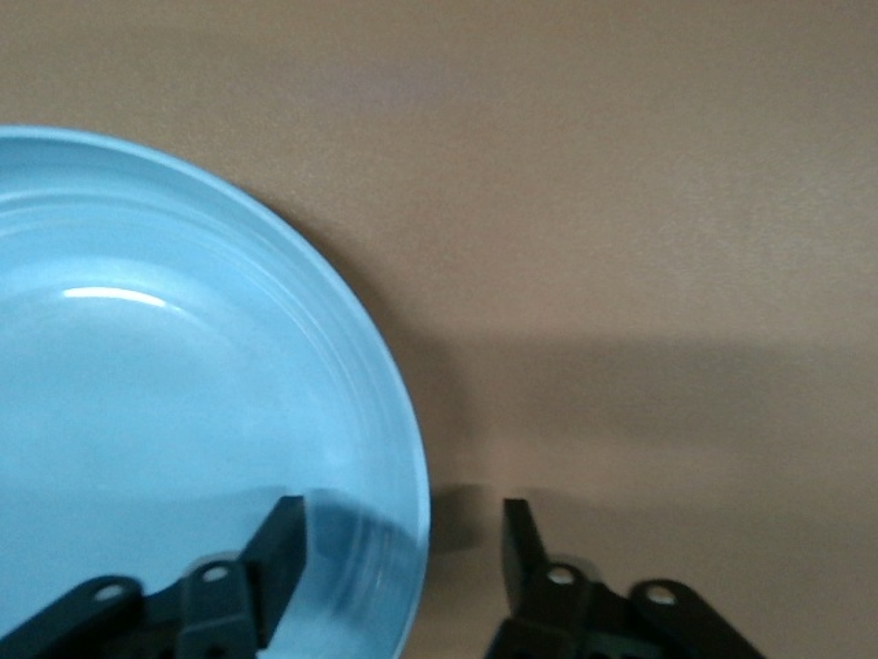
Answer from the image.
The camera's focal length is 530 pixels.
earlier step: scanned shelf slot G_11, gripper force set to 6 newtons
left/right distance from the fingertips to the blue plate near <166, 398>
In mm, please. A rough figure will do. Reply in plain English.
The horizontal offset in the image from the tool tip to the blue plate near <166, 398> is 70 mm to the left.
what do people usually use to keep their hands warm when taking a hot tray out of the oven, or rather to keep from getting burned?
oven mitts
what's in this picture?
a round blue plate sits on a plain tan surface, with two black gripper fingers reaching in from the bottom.
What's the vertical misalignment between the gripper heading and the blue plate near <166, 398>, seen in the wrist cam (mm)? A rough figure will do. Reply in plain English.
On the wrist cam picture, the blue plate near <166, 398> is away from where the fingers aim, vertically, by 41 mm up.
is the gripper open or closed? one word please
open
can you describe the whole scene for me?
a shiny light blue plate is partly in view on the left, resting on a smooth brownish surface. two black gripper fingers with visible screws come in from the bottom, one of them over the plate. soft shadows fall across the surface, and the right side is otherwise empty.
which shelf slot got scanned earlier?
the slot scanned earlier was G_11.
